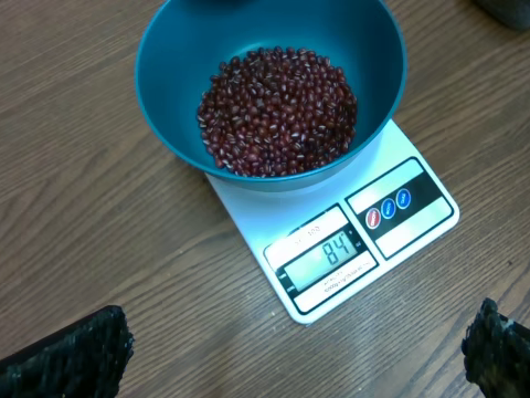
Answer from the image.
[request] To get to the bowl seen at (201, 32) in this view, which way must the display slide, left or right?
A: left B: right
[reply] A
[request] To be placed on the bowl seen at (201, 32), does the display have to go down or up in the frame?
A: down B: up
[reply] B
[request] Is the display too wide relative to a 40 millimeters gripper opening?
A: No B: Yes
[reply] A
